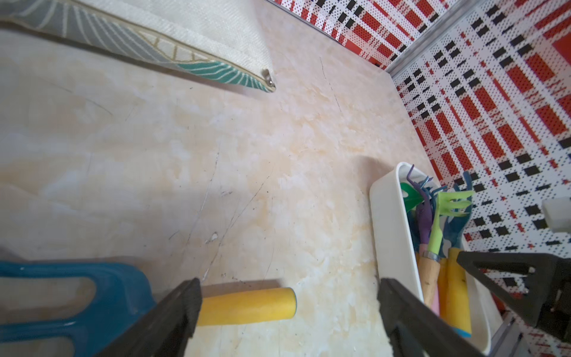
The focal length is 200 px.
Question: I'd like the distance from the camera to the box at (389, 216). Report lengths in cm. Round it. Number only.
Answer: 30

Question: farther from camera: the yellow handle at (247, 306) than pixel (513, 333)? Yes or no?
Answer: no

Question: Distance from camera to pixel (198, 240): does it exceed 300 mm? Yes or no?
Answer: no

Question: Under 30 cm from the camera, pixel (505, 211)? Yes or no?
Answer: no

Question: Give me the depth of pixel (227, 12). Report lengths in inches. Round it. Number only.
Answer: 6

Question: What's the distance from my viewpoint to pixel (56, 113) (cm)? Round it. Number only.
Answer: 17

